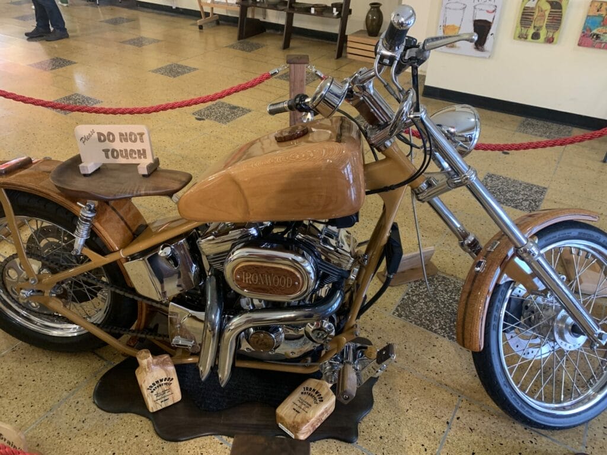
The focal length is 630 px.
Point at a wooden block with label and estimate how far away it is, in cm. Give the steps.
Location: (157, 380)
Edges: (147, 349), (166, 406)
Span in the image = sqrt((166 - 147)^2 + (406 - 349)^2) = 60 px
True span ≈ 18.2 cm
Depth = focal length * true span / span in the image = 630 * 18.2 / 60 = 191.1 cm
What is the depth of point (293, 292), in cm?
166.7
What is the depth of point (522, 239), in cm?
169.3
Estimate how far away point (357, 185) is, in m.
1.53
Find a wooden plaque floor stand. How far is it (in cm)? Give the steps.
Location: (226, 404)
Edges: (93, 397), (364, 413)
Span in the image = sqrt((364 - 93)^2 + (413 - 397)^2) = 271 px
True span ≈ 84.1 cm
Depth = focal length * true span / span in the image = 630 * 84.1 / 271 = 195.5 cm
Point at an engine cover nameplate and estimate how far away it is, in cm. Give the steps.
Location: (270, 274)
Edges: (225, 267), (315, 280)
Span in the image = sqrt((315 - 225)^2 + (280 - 267)^2) = 91 px
True span ≈ 23.6 cm
Depth = focal length * true span / span in the image = 630 * 23.6 / 91 = 163.4 cm
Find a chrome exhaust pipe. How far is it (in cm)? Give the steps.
Location: (267, 321)
Edges: (201, 357), (342, 292)
Span in the image = sqrt((342 - 201)^2 + (357 - 292)^2) = 155 px
True span ≈ 42.4 cm
Depth = focal length * true span / span in the image = 630 * 42.4 / 155 = 172.3 cm
